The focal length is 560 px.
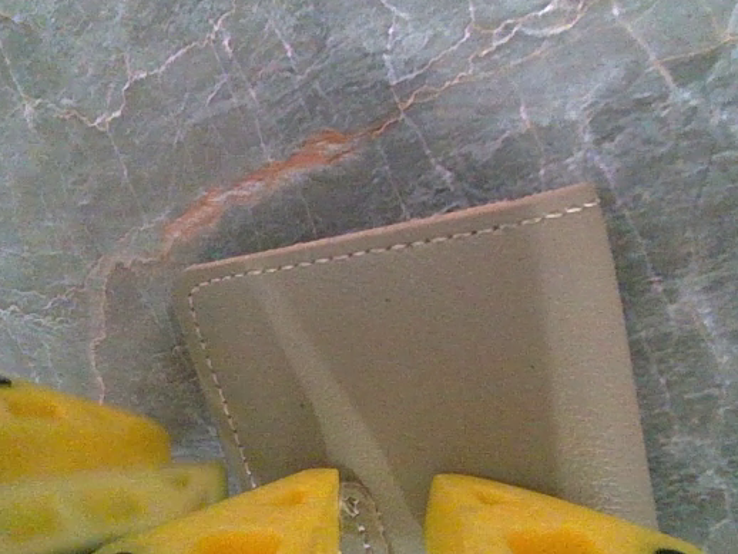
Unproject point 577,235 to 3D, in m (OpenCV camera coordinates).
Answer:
(0.028, -0.006, 0.074)

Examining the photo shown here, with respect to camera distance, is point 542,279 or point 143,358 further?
point 143,358

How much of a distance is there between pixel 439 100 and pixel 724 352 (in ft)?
0.187

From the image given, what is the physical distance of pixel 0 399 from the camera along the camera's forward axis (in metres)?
0.116

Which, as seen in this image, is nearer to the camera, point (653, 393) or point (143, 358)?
point (653, 393)

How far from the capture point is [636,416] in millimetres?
77

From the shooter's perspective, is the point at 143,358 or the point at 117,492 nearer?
the point at 117,492

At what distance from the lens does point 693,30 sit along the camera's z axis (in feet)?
0.231

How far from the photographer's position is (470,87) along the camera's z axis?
86 millimetres

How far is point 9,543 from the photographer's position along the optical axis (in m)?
0.074

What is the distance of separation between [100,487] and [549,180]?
8.7 centimetres

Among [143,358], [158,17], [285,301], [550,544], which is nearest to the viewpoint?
[550,544]

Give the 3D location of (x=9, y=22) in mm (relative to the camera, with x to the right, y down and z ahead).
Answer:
(-84, -59, 133)

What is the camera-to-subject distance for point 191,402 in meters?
0.134

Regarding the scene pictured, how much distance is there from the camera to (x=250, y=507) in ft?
0.248

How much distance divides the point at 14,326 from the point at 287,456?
110 mm

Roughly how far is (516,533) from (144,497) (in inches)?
2.38

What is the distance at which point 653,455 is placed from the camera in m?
0.085

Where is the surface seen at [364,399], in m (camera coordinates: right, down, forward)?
(-0.001, 0.020, 0.090)

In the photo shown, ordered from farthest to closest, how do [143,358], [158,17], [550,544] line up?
[143,358]
[158,17]
[550,544]

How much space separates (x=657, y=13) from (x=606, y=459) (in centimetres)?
6.2

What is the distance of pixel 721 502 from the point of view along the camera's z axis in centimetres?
8.2
